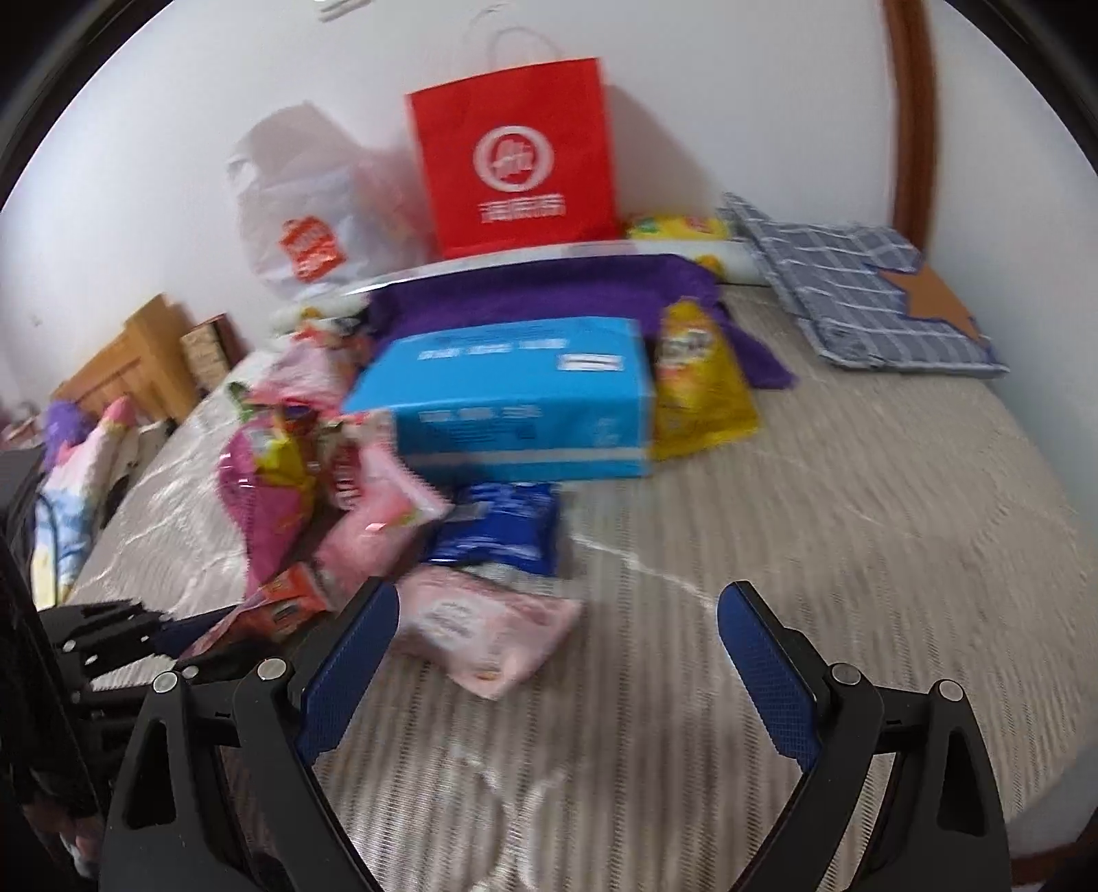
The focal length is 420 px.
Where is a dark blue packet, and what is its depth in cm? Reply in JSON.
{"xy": [497, 521], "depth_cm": 18.1}
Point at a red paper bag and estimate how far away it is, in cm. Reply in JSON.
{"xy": [512, 143], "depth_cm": 37.2}
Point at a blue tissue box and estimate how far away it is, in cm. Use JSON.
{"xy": [547, 398], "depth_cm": 18.4}
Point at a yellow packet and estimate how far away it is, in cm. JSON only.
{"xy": [703, 398], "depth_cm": 20.8}
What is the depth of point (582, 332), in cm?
21.6
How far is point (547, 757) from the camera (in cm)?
12.3
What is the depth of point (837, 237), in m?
0.39
